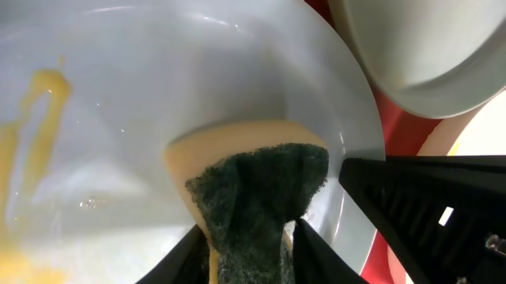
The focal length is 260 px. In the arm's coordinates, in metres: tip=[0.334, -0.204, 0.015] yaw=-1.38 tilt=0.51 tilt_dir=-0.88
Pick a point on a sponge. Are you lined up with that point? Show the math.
Sponge: pixel (261, 184)
Going straight down, the gripper lands at: (251, 233)
Error right in the picture ≈ -0.002 m
Error up in the picture ≈ 0.023 m
Picture right, in the arm's axes = (cos(yaw), sin(yaw)) = (cos(-1.38), sin(-1.38)) = (0.190, -0.982)
Picture up, in the arm's axes = (-sin(yaw), cos(yaw)) = (0.982, 0.190)
Move = error right × picture right + error up × picture up = -0.002 × (0.190, -0.982) + 0.023 × (0.982, 0.190) = (0.022, 0.006) m
Goal = tip + move = (0.334, -0.204) + (0.022, 0.006) = (0.356, -0.198) m
Distance to move = √(0.022² + 0.006²) = 0.023 m
Lined up (within 0.02 m)? 0.023 ≥ 0.02, so no
